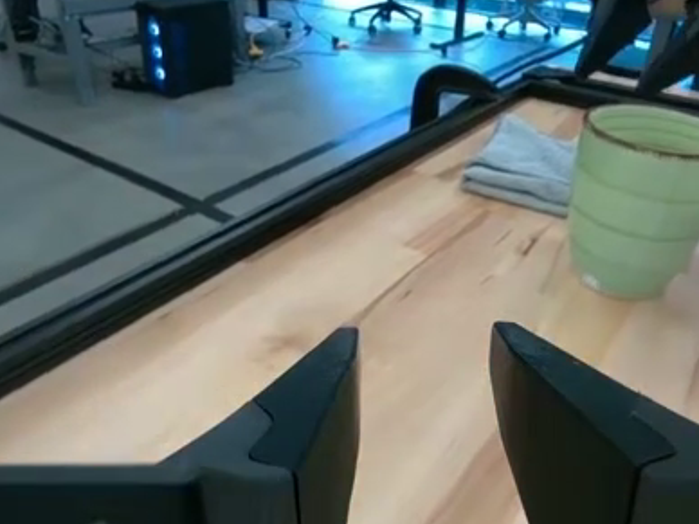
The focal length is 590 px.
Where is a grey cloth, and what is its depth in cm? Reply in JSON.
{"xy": [517, 173], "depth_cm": 49.2}
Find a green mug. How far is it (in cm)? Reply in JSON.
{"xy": [658, 168], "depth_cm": 31.1}
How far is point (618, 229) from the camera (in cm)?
33.7
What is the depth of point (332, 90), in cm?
362.1
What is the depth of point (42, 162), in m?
2.561
